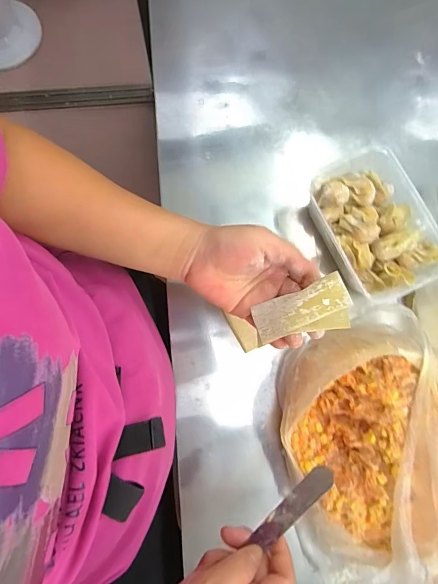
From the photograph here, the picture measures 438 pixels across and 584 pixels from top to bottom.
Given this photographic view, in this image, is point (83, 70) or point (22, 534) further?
point (83, 70)

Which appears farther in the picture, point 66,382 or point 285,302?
point 285,302

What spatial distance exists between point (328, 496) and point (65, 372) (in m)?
0.285

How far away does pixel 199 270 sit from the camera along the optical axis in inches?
12.75

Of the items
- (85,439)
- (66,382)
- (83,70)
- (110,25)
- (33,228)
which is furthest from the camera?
(83,70)

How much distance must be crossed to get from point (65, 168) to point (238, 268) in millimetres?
168

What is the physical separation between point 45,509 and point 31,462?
0.032 m

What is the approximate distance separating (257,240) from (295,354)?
16.7 centimetres

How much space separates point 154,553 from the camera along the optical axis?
18.14 inches

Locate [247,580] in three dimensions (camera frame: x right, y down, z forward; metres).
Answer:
(0.021, 0.209, 0.281)

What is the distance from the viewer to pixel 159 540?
1.552 ft

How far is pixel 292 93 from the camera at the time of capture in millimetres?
901

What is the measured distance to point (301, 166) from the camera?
120.2 cm

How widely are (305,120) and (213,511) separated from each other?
90.9cm

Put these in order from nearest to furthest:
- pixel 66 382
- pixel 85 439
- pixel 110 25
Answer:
pixel 66 382 → pixel 85 439 → pixel 110 25

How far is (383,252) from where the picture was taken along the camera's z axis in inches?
16.27

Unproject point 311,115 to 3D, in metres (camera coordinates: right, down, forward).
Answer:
(0.238, -0.457, 0.944)

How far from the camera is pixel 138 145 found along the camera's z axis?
1346 mm

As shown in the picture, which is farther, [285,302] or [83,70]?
[83,70]

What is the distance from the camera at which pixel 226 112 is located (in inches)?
39.25

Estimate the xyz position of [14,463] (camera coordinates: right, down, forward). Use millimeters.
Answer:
(-97, 81, 179)

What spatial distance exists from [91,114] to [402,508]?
1448 mm

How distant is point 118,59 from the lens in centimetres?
162.3
